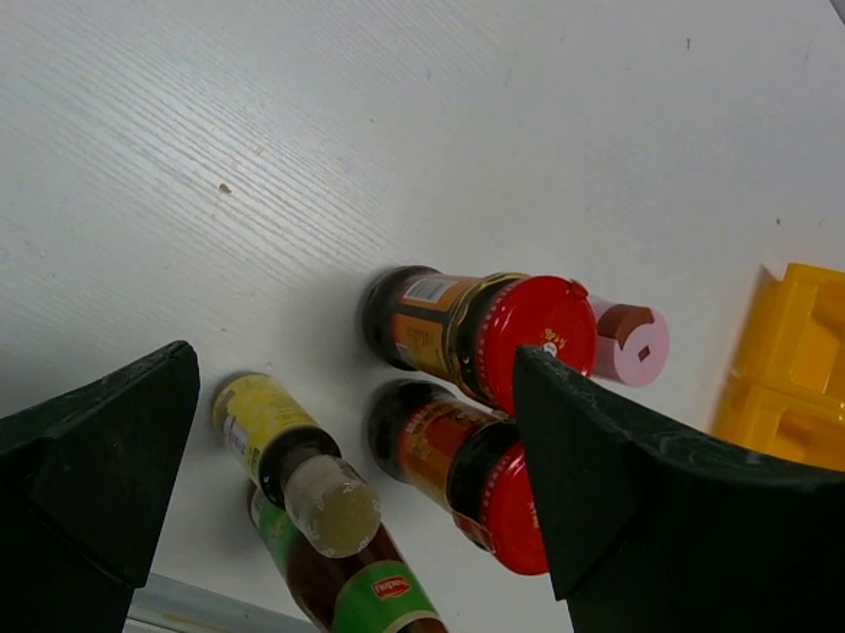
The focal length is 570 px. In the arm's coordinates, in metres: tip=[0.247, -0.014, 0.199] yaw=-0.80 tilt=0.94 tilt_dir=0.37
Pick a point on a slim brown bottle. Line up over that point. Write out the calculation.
Slim brown bottle: at (362, 593)
Going straight down, the gripper lands at: (206, 308)
Error right in the picture ≈ 0.028 m
Error up in the picture ≈ -0.098 m
Picture right, in the arm's axes = (cos(yaw), sin(yaw)) = (cos(-0.80), sin(-0.80)) = (0.697, -0.717)
Picture up, in the arm's axes = (-sin(yaw), cos(yaw)) = (0.717, 0.697)
Move = error right × picture right + error up × picture up = 0.028 × (0.697, -0.717) + (-0.098) × (0.717, 0.697) = (-0.051, -0.088) m
Goal = tip + move = (0.247, -0.014) + (-0.051, -0.088) = (0.196, -0.102) m
Length of the move = √((-0.051)² + (-0.088)²) = 0.102 m
Lined up before the move (within 0.02 m)? 0.102 ≥ 0.02, so no
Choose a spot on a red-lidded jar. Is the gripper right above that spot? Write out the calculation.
Red-lidded jar: at (456, 329)
Going straight down, the gripper lands at: (206, 308)
Error right in the picture ≈ 0.091 m
Error up in the picture ≈ -0.005 m
Picture right, in the arm's axes = (cos(yaw), sin(yaw)) = (cos(-0.80), sin(-0.80)) = (0.697, -0.717)
Picture up, in the arm's axes = (-sin(yaw), cos(yaw)) = (0.717, 0.697)
Move = error right × picture right + error up × picture up = 0.091 × (0.697, -0.717) + (-0.005) × (0.717, 0.697) = (0.060, -0.069) m
Goal = tip + move = (0.247, -0.014) + (0.060, -0.069) = (0.307, -0.083) m
Length of the move = √(0.060² + (-0.069)²) = 0.091 m
Lined up (within 0.02 m)? 0.091 ≥ 0.02, so no
